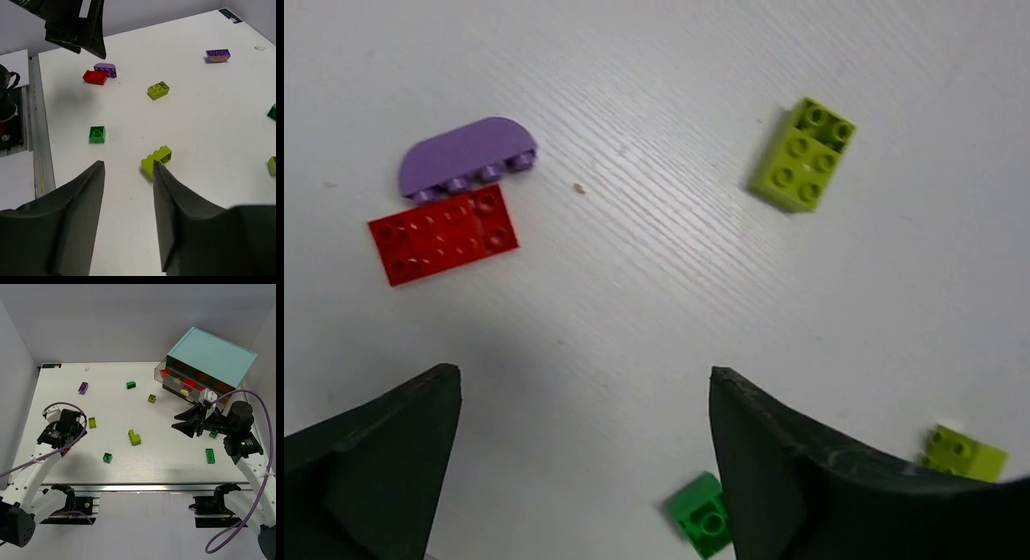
Is the red plate at <444, 234> within 1 inch of the gripper's line of approach?
A. Yes
B. No
Answer: B.
fingertips to the purple rounded brick at <470, 157>, forward component along the tool axis only?
A. 4.5 inches
B. 9.3 inches
Answer: A.
The distance from the gripper fingertips to the lime brick at <804, 153> is what?
A. 12.8 inches
B. 7.0 inches
Answer: B.
Must the jaws be moved left so they line up with the purple rounded brick at <470, 157>?
A. Yes
B. No
Answer: A.
What forward advance puts the fingertips level with the red plate at <444, 234>?
A. 0.9 inches
B. 1.9 inches
C. 3.9 inches
Answer: C.
